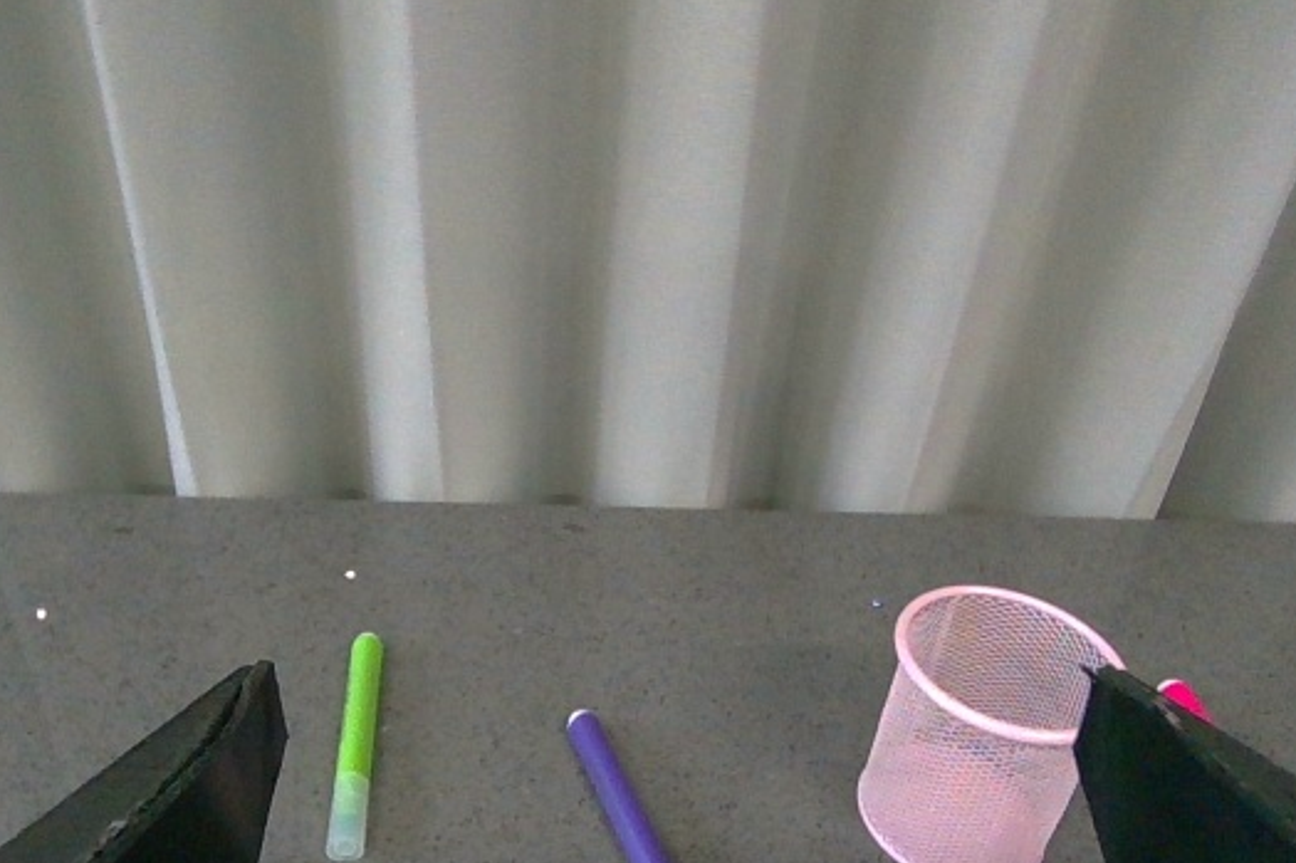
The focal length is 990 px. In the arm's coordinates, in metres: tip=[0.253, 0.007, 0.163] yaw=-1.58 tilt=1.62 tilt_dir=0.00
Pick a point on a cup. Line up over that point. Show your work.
Cup: at (968, 780)
Going straight down, the gripper lands: below the picture
Error right in the picture ≈ 0.144 m
Error up in the picture ≈ 0.201 m
Picture right, in the arm's axes = (cos(yaw), sin(yaw)) = (cos(-1.58), sin(-1.58)) = (-0.009, -1.000)
Picture up, in the arm's axes = (-sin(yaw), cos(yaw)) = (1.000, -0.009)
Move = error right × picture right + error up × picture up = 0.144 × (-0.009, -1.000) + 0.201 × (1.000, -0.009) = (0.200, -0.146) m
Target = tip + move = (0.253, 0.007) + (0.200, -0.146) = (0.453, -0.139) m
Distance to move = √(0.200² + (-0.146)²) = 0.248 m
Lined up already (within 0.02 m)? 0.248 ≥ 0.02, so no
